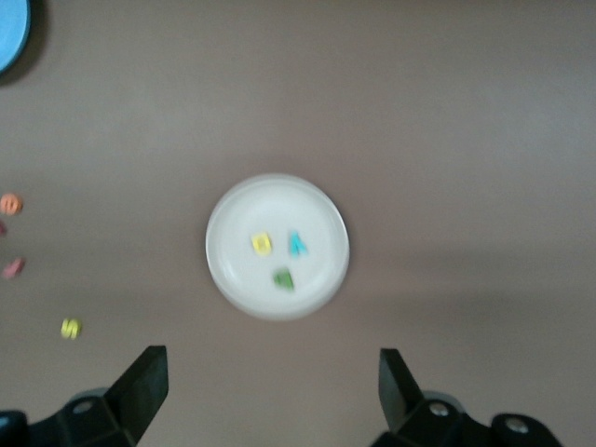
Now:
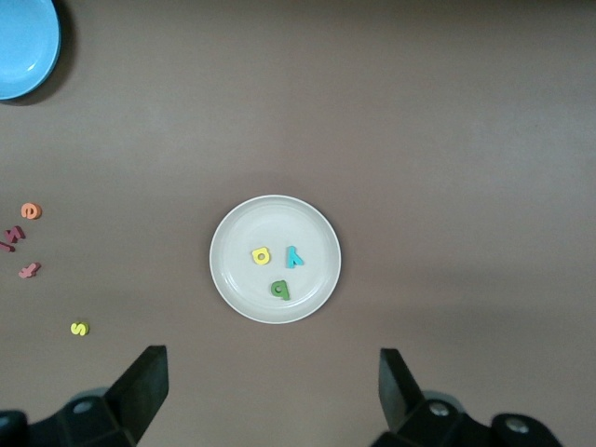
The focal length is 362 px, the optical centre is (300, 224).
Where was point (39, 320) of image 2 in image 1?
[27, 322]
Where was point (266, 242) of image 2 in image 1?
[267, 229]
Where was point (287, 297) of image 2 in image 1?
[291, 289]
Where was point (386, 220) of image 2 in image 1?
[396, 200]
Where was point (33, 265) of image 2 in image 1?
[17, 263]
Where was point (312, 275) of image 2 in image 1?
[318, 263]
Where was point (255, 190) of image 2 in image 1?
[253, 173]
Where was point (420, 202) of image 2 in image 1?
[433, 180]
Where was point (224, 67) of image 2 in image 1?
[213, 38]
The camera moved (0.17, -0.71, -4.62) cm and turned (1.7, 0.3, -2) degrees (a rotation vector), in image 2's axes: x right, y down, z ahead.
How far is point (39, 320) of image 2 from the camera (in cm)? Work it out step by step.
Match in image 1: (27, 322)
Lens distortion: small
Without the rotation = (27, 322) rotated by (-1.7, -0.3, 2) degrees = (18, 324)
Parallax in x = 18 - 39 = -21 px
Pixels from centre = 18 - 300 = -282 px
Depth = (focal length × move right - pixels from centre × move ahead) / parallax = (362 × 0.17 - (-282) × (-4.62)) / (-21) = (61.54 - 1302.84) / (-21) = -1241.3 / (-21) = 59.1 cm
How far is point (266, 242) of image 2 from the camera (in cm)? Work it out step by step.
Match in image 1: (267, 229)
Lens distortion: small
Without the rotation = (267, 229) rotated by (-1.7, -0.3, 2) degrees = (265, 239)
Parallax in y = 239 - 242 = -3 px, too small to triangulate
Depth ≈ 56.1 cm
